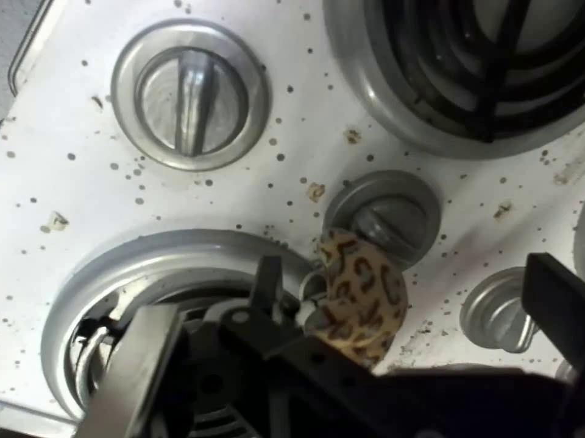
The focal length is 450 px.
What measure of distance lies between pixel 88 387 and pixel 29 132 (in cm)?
11.8

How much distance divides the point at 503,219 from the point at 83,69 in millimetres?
185

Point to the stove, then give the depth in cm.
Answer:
(85,207), 18.3 cm

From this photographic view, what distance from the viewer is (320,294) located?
197mm

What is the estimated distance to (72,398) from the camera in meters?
0.215

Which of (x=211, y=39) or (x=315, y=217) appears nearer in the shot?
(x=211, y=39)

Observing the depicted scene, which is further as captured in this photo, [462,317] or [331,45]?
[462,317]

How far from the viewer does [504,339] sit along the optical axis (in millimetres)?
238

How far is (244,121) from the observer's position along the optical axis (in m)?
0.168

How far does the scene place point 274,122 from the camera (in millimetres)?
173

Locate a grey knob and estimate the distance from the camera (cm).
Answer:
[399, 207], 19.2 cm

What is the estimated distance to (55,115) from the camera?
0.539 feet

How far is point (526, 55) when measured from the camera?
15.9cm

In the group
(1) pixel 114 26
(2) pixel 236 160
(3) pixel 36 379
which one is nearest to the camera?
(1) pixel 114 26

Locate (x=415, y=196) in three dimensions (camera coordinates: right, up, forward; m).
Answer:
(0.054, 0.010, 0.192)

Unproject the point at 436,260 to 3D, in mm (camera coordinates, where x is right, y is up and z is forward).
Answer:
(71, -20, 215)

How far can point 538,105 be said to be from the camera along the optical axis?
169 millimetres

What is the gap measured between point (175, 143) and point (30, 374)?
0.138m

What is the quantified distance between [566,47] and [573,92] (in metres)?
0.018
